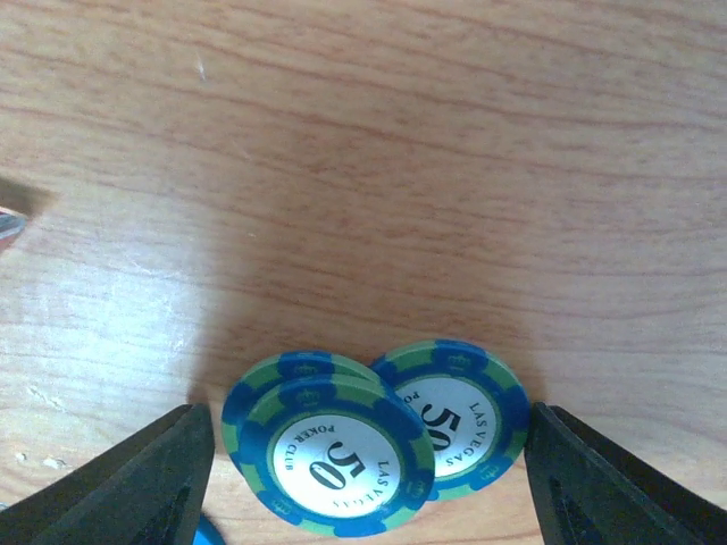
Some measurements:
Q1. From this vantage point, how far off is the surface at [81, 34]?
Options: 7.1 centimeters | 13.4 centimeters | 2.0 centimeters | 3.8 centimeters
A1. 7.1 centimeters

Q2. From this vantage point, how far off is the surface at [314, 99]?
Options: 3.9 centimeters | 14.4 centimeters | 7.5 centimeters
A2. 7.5 centimeters

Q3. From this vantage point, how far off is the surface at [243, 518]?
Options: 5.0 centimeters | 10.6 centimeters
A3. 10.6 centimeters

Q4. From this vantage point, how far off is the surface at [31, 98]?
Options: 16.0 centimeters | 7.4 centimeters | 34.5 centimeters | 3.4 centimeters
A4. 7.4 centimeters

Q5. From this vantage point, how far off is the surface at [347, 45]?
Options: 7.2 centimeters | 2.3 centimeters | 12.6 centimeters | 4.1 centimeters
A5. 7.2 centimeters

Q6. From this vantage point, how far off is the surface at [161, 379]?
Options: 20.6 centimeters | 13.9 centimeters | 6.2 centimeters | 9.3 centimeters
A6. 9.3 centimeters

